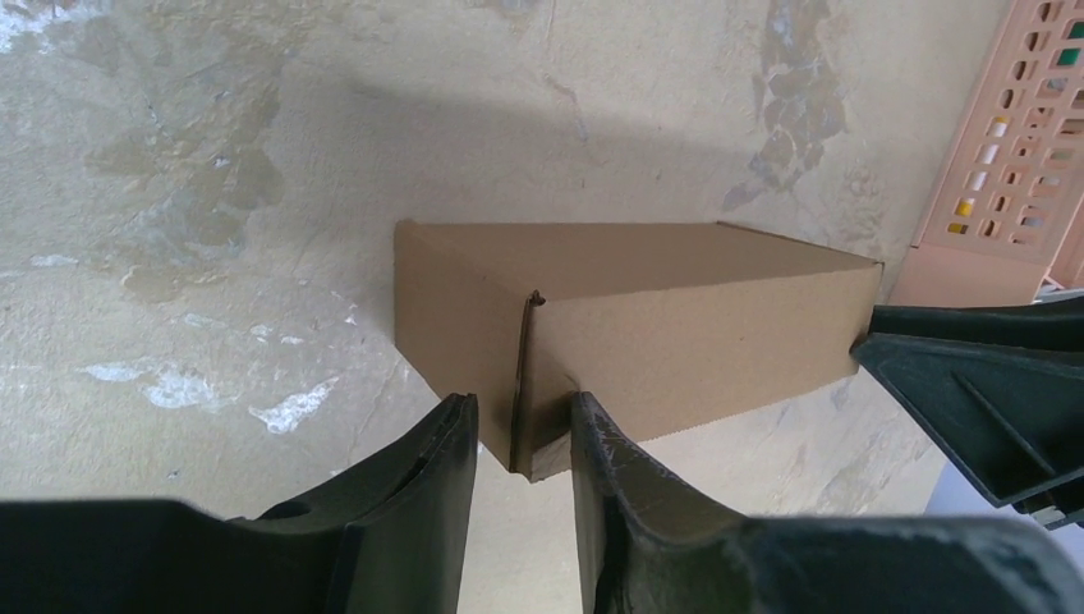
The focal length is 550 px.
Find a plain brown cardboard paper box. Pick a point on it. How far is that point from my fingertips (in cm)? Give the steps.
Where the fingertips would meet: pixel (521, 405), depth ≈ 14.8 cm
Plain brown cardboard paper box: pixel (698, 320), depth ≈ 16.8 cm
Forward = object depth - fingertip depth = 16.8 - 14.8 = 2.0 cm
Right of the fingertips ≈ 5.3 cm
Down from the fingertips ≈ -2.3 cm
Straight-line distance = sqrt(forward^2 + right^2 + down^2) = sqrt(2.0^2 + 5.3^2 + (-2.3)^2) = 6.1 cm
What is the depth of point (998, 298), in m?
0.39
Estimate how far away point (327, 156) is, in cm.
18.2
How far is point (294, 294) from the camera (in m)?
0.19
